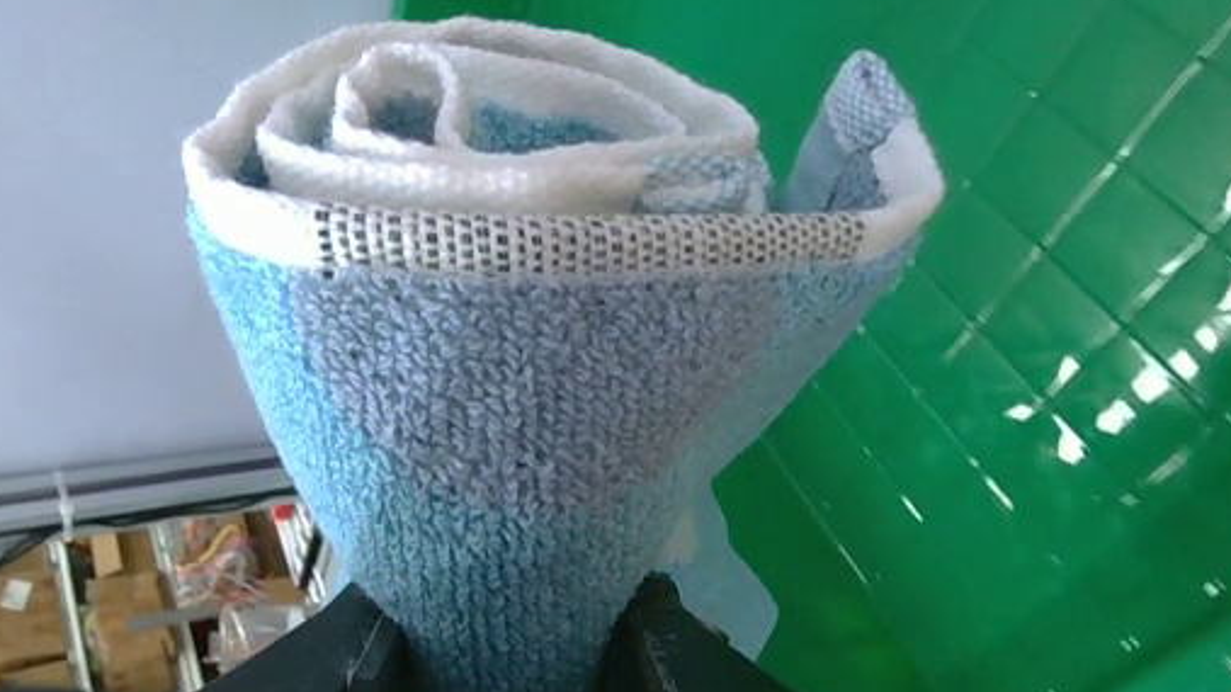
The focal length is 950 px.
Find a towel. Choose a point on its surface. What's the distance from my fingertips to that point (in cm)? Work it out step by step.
Where the fingertips would meet: pixel (512, 560), depth ≈ 14.9 cm
Towel: pixel (518, 282), depth ≈ 7.9 cm
Ahead = object depth - fingertip depth = 7.9 - 14.9 = -7.0 cm
Right of the fingertips ≈ 0.2 cm
Down from the fingertips ≈ -3.1 cm
Total distance = √(ahead² + right² + down²) = √((-7.0)² + 0.2² + (-3.1)²) = 7.7 cm
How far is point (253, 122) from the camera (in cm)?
9.8
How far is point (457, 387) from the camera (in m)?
0.09
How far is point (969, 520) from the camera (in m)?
0.26
